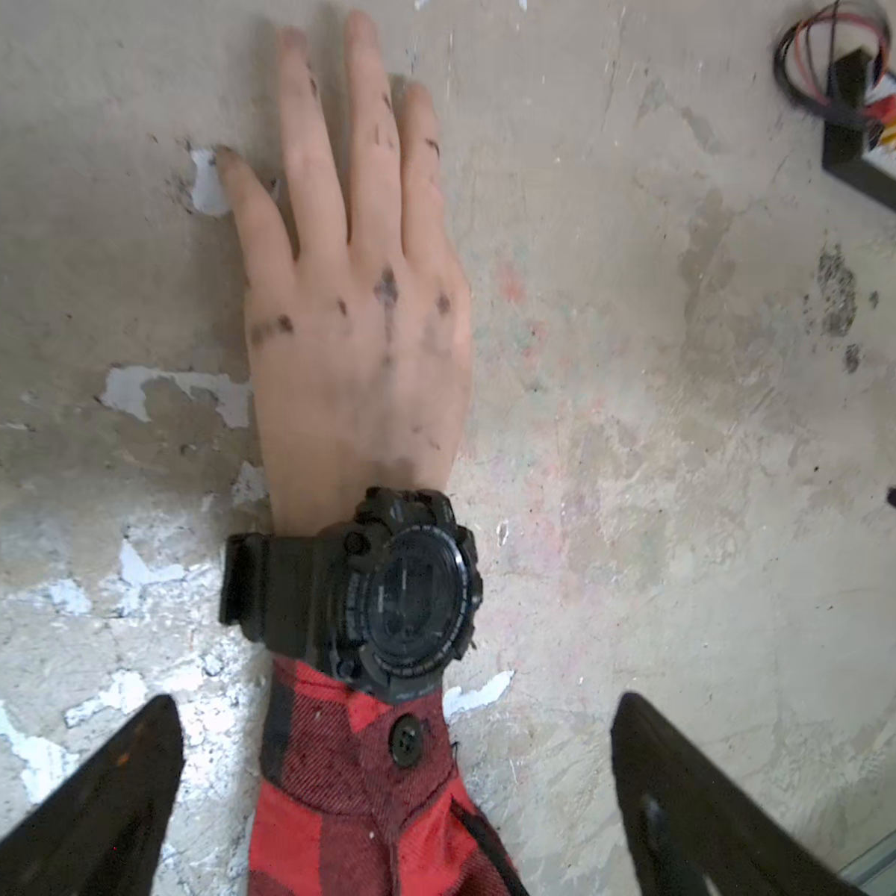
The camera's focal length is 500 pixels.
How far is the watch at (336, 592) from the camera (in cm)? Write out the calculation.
Physical span ≈ 7.5 cm
Endpoints: (221, 585), (481, 601)
Span in the image = √((481 − 221)² + (601 − 585)²) = 260 px
Distance from the camera = focal length × physical span / span in the image = 500 × 7.5 / 260 = 14.4 cm
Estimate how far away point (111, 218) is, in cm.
16.3
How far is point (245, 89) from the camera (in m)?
0.179
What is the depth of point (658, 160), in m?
0.266
